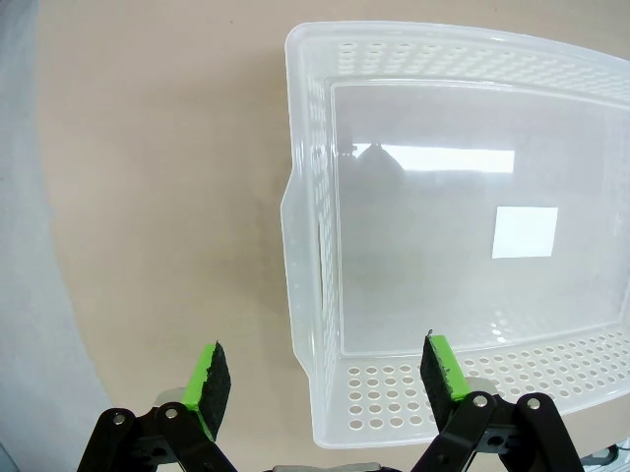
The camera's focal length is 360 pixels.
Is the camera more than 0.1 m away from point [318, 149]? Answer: yes
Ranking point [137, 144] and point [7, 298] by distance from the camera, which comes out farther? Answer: Point [7, 298] is farther.
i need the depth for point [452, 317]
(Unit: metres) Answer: Roughly 0.23 m.
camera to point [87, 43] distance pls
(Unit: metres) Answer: Around 0.19 m.
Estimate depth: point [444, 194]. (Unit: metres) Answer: It's roughly 0.21 m from the lens.
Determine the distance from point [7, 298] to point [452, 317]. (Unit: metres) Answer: Somewhere around 0.41 m.
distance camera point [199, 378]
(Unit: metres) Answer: Point [199, 378] sits about 0.11 m away.
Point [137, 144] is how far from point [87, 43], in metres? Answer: 0.09 m
